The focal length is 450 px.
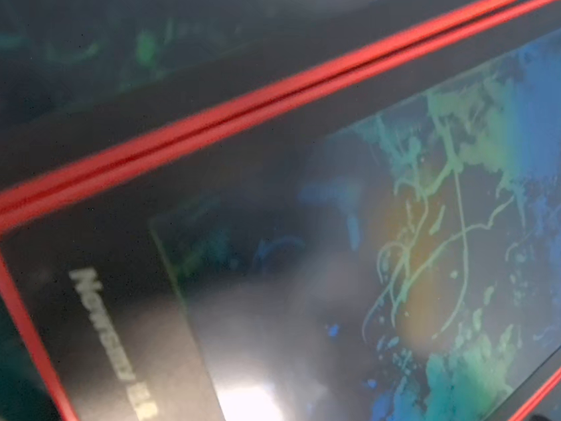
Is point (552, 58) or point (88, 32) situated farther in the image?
point (552, 58)

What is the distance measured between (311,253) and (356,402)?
0.048 m

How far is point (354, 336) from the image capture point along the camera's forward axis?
0.133m

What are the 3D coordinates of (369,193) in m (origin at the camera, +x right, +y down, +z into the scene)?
(0.025, -0.004, 0.125)

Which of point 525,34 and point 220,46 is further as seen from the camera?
point 525,34

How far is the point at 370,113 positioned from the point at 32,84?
0.262 ft

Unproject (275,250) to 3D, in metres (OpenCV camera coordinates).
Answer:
(-0.001, 0.009, 0.115)

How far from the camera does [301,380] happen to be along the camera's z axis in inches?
4.98

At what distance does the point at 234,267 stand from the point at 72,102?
5.0 cm

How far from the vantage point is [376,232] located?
0.423 ft

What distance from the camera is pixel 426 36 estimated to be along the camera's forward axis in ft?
0.409

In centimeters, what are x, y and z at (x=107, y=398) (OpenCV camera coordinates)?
(-3.7, 3.8, 10.2)

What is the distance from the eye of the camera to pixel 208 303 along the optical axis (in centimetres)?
10.9

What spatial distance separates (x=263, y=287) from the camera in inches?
4.54

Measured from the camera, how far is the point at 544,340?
182mm

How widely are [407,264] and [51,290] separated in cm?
9.6

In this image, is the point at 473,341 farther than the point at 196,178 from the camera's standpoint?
Yes

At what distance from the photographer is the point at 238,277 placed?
4.39 inches

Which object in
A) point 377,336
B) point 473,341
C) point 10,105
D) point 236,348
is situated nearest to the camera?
point 10,105

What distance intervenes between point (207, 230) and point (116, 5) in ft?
0.159

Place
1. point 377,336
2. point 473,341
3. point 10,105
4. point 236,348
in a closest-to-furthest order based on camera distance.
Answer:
point 10,105 < point 236,348 < point 377,336 < point 473,341

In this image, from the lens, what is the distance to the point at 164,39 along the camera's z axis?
0.092 meters

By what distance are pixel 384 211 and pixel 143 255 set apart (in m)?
0.067
